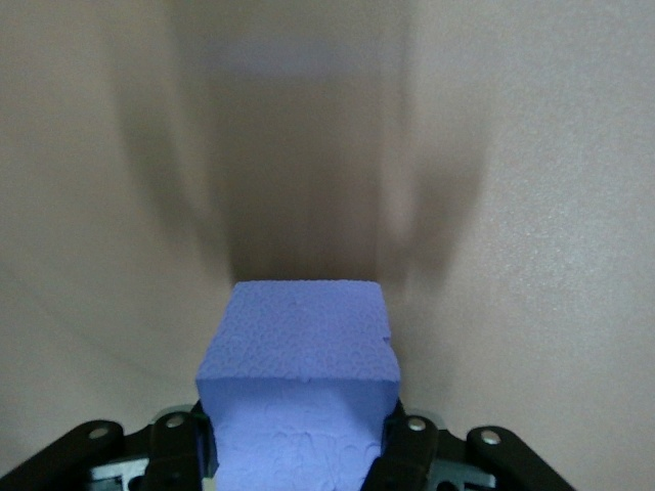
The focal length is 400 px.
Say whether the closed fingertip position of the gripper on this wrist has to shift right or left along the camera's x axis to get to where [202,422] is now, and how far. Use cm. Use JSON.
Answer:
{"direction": "left", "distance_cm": 2.9}

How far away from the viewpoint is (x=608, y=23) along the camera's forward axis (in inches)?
4.57

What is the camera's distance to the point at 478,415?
0.618ft

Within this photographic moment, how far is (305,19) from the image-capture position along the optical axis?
0.136 metres

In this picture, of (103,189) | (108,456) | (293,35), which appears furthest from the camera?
(103,189)

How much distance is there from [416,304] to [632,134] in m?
0.097

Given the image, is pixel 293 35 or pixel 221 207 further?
pixel 221 207

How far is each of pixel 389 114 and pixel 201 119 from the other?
0.076 metres

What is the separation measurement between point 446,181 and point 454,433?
5.05 inches

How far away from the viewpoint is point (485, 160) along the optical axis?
0.141 metres

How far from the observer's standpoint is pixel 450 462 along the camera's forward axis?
105mm

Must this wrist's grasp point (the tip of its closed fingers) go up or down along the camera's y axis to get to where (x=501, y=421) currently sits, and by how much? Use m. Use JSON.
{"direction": "down", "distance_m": 0.019}

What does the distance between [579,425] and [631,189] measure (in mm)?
108

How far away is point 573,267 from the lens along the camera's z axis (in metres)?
0.148

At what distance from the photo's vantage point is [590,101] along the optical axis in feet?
0.411

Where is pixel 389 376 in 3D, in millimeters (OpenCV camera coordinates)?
(17, 37, 114)

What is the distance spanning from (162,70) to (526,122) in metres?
0.138

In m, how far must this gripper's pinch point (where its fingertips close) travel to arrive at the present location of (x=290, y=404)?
0.052

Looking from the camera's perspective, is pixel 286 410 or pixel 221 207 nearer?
pixel 286 410

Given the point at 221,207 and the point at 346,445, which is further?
the point at 221,207

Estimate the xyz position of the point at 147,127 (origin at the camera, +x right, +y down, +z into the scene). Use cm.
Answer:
(-7.8, -5.2, 16.8)

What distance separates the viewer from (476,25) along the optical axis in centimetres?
12.4

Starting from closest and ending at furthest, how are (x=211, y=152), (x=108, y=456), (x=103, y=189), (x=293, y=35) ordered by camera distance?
1. (x=108, y=456)
2. (x=293, y=35)
3. (x=211, y=152)
4. (x=103, y=189)

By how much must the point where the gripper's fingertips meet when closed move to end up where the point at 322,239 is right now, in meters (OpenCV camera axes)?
(0.007, -0.067, 0.005)

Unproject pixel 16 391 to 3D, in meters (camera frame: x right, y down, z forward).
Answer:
(-0.222, 0.100, 0.278)

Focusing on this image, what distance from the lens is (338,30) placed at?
0.135m

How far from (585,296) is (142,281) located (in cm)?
20.4
